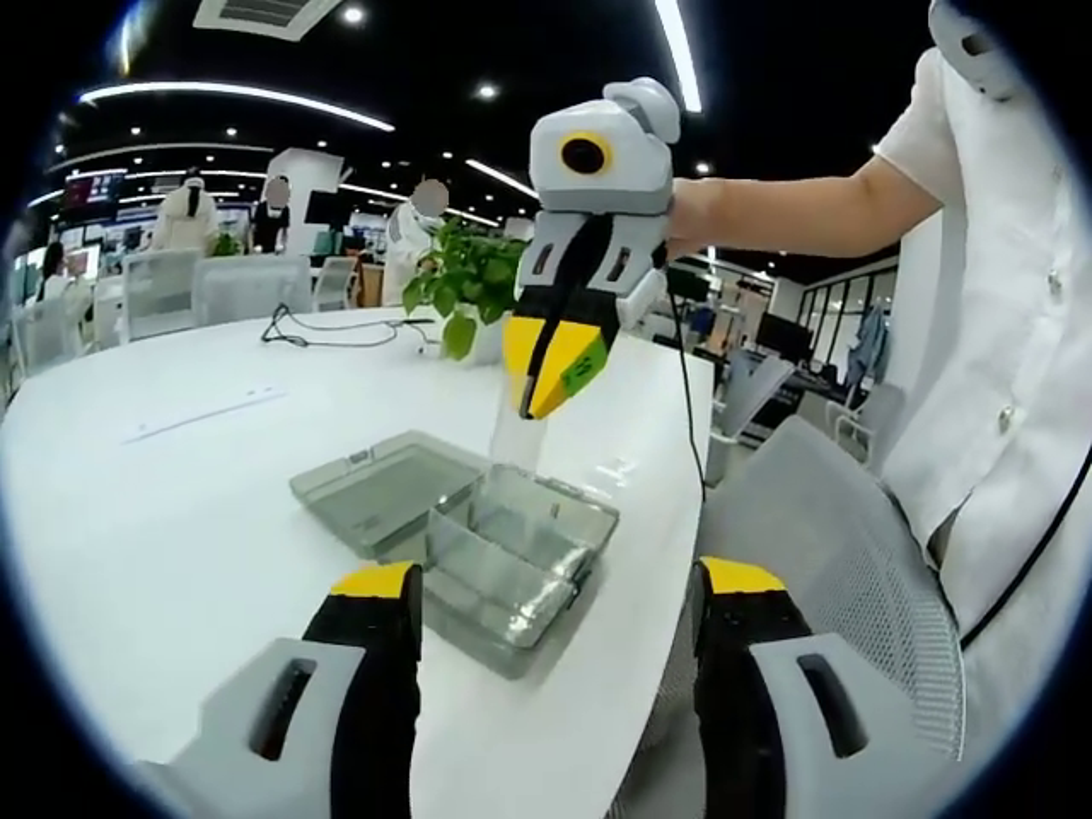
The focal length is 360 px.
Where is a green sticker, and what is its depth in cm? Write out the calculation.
Location: (589, 365)
Edge pixels: (565, 390), (606, 346)
Size in the image = √((606 - 565)² + (390 - 346)²) = 60 px
Physical size ≈ 2.8 cm
Depth = focal length × physical size / size in the image = 360 × 2.8 / 60 = 16.8 cm
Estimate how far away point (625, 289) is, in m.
0.164
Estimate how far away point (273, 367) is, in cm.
50.0
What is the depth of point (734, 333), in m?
4.430
